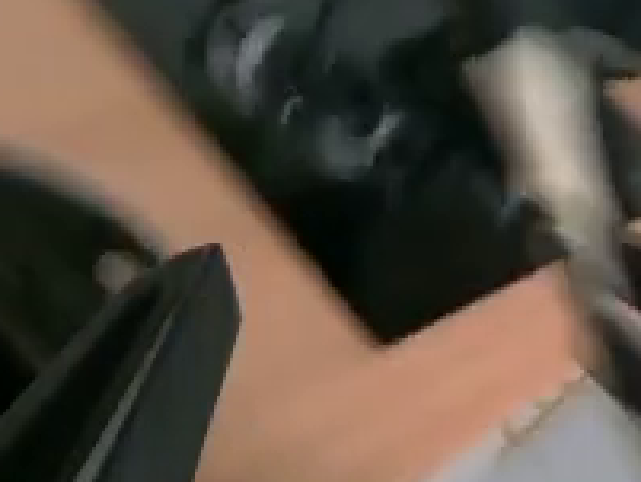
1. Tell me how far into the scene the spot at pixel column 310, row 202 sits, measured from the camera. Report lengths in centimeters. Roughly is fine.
Somewhere near 82 centimeters.
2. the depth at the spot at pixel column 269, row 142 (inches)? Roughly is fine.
It's roughly 33 inches from the lens.
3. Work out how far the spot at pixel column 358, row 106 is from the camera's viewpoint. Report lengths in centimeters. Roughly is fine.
95 centimeters.
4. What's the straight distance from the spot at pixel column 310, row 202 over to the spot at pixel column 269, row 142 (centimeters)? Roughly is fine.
Best guess: 6 centimeters.
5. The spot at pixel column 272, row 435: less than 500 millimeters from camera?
No.
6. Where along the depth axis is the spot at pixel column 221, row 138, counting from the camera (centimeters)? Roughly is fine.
I'd estimate 80 centimeters.
